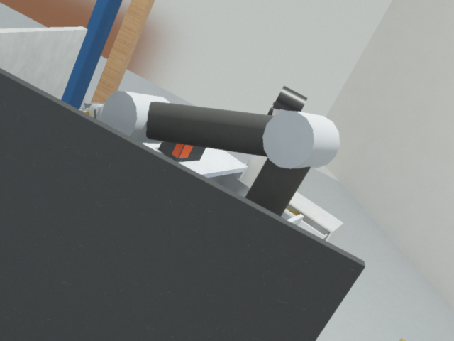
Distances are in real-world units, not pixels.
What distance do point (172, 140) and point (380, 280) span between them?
336.4 centimetres

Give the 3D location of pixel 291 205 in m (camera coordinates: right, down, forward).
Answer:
(0.313, 0.169, 2.475)

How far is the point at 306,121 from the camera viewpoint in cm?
83.6

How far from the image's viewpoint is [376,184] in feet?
17.798

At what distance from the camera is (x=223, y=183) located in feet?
5.261

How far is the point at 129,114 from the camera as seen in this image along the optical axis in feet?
3.123

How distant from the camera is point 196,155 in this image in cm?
141.3

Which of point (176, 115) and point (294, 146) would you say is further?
point (176, 115)

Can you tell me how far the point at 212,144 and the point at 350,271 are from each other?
0.328 m

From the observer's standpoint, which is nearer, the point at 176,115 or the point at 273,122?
the point at 273,122

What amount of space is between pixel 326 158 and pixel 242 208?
0.625ft

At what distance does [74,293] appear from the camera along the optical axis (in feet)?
2.976

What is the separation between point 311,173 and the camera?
575.6 cm

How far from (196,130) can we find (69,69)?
0.985 meters

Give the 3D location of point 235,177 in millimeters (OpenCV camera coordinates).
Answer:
(25, 21, 1585)

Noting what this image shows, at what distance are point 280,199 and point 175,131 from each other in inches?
9.06

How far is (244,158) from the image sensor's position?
16.761 ft

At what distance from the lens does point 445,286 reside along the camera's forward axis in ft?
14.037

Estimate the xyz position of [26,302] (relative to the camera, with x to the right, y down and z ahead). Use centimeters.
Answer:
(-36.3, 23.8, 92.9)

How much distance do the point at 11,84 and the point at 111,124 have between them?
0.210 m
